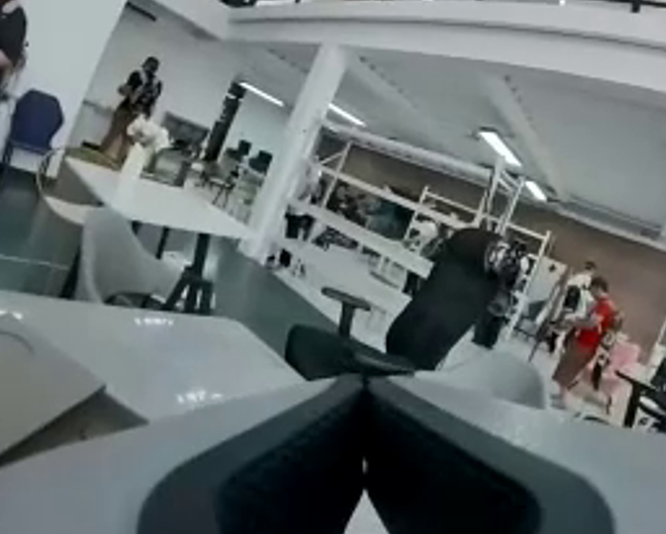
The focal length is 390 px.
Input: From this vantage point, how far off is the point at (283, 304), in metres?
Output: 3.373
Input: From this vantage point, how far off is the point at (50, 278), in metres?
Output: 2.073
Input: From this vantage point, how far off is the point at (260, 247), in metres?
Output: 4.075
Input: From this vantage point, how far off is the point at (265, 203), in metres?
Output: 3.963
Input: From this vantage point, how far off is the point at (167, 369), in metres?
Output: 0.618
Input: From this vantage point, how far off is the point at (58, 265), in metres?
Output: 2.254
